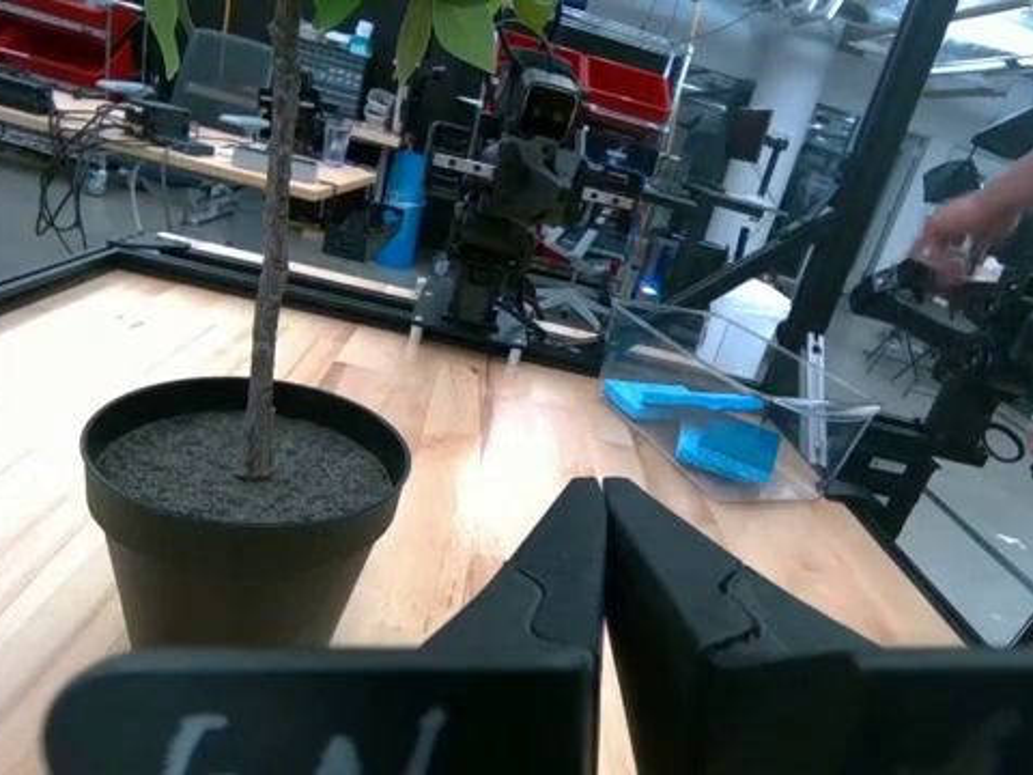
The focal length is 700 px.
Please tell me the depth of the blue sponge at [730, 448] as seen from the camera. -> About 0.604 meters.
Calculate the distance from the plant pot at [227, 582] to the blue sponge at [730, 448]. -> About 0.458 meters.
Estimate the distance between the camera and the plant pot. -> About 0.235 meters.
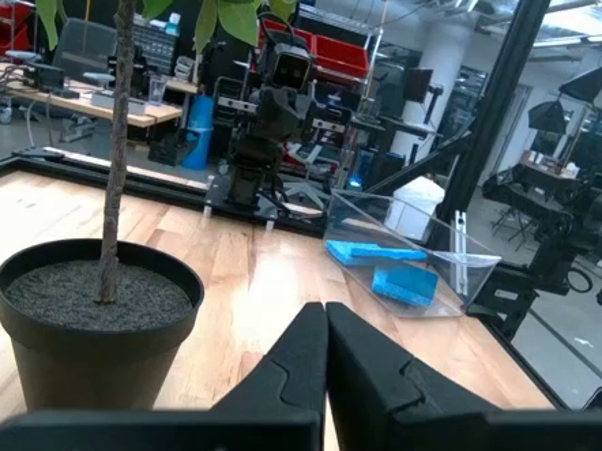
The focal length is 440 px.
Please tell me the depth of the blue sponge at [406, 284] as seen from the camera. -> About 0.605 meters.
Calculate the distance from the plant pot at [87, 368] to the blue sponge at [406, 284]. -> About 0.459 meters.
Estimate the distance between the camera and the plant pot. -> About 0.235 meters.
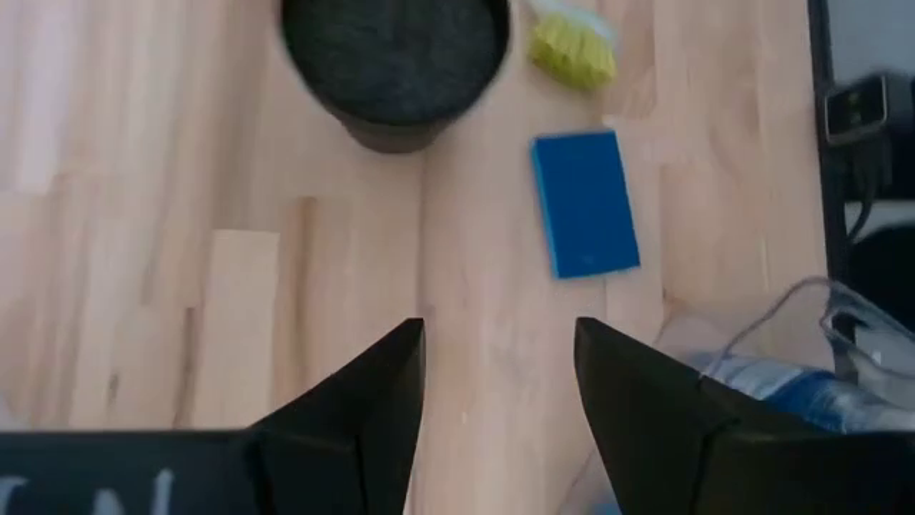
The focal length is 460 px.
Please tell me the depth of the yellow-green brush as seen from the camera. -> About 0.330 meters.
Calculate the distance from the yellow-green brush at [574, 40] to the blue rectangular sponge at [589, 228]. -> About 0.135 meters.
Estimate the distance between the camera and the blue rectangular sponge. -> About 0.332 meters.
